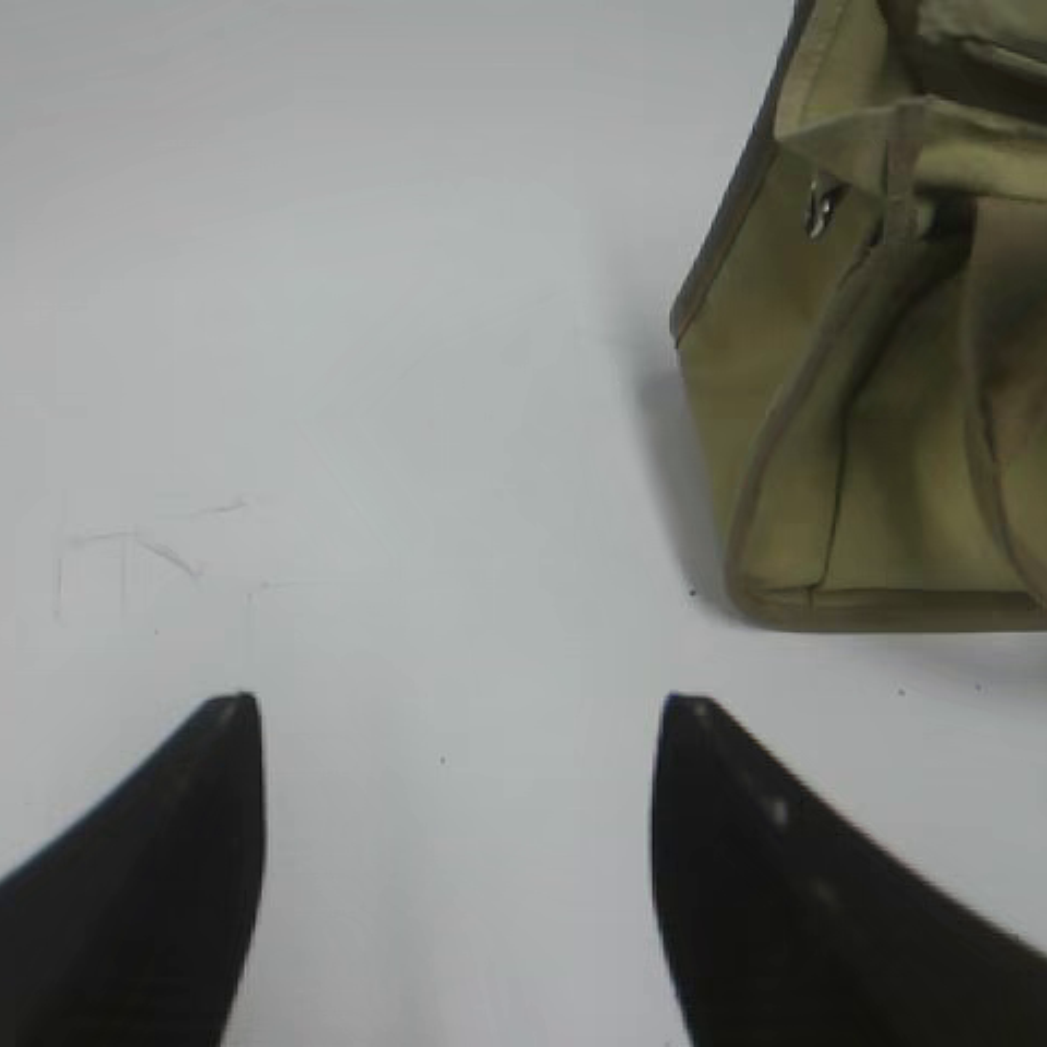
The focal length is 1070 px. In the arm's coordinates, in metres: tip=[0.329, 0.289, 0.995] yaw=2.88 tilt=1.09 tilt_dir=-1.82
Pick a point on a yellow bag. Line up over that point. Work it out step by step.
Yellow bag: pixel (915, 352)
Where the gripper would land: below the picture
Offset right in the picture ~ 0.131 m
Offset up in the picture ~ 0.181 m
Picture right, in the arm's axes = (cos(yaw), sin(yaw)) = (cos(2.88), sin(2.88)) = (-0.966, 0.259)
Picture up, in the arm's axes = (-sin(yaw), cos(yaw)) = (-0.259, -0.966)
Move = offset right * picture right + offset up * picture up = 0.131 * (-0.966, 0.259) + 0.181 * (-0.259, -0.966) = (-0.173, -0.141) m
Target = tip + move = (0.329, 0.289) + (-0.173, -0.141) = (0.156, 0.148) m
Distance to move = sqrt((-0.173)**2 + (-0.141)**2) = 0.223 m
Lined up before the move (within 0.02 m)? 0.223 >= 0.02, so no
